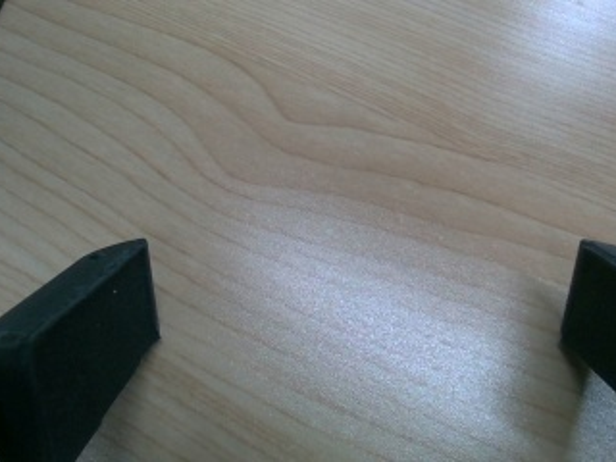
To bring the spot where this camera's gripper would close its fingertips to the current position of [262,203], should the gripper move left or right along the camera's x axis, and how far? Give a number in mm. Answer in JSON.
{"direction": "left", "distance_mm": 25}

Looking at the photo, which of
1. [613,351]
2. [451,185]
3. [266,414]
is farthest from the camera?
[451,185]

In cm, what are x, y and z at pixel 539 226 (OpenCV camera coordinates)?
(6.2, -0.1, 11.0)

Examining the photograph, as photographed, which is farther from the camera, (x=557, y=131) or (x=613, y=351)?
(x=557, y=131)

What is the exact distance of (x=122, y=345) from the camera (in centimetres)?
7.5

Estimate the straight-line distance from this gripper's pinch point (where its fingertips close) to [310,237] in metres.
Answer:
0.013

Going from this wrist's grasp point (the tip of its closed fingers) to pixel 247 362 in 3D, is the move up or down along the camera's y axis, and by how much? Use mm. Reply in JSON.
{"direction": "down", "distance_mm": 24}

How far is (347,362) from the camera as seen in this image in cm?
9.7

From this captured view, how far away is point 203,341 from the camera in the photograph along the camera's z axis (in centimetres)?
10.0

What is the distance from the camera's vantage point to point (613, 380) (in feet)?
0.240

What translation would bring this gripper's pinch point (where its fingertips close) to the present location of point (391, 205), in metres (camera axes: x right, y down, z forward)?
(0.011, -0.013, 0.002)

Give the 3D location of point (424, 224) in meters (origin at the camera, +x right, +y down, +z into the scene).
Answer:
(0.031, -0.002, 0.111)

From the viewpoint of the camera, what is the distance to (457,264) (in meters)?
0.106

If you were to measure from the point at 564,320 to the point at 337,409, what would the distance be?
0.057m

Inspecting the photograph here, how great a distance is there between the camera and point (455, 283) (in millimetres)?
104

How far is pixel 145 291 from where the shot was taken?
83 millimetres

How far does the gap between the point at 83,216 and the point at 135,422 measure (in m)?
0.056

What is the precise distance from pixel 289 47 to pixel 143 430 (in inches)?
4.70

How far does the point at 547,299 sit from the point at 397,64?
84 mm

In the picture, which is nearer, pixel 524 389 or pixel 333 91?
pixel 524 389

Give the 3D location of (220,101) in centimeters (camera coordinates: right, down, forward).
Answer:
(-2.7, -4.0, 13.1)

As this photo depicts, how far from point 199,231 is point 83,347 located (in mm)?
50

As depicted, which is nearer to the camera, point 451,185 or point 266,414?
point 266,414

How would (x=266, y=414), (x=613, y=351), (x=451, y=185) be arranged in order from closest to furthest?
(x=613, y=351) < (x=266, y=414) < (x=451, y=185)

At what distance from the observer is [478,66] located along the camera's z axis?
13.4 centimetres

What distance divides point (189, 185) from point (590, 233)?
0.110 metres

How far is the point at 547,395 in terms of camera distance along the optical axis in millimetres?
93
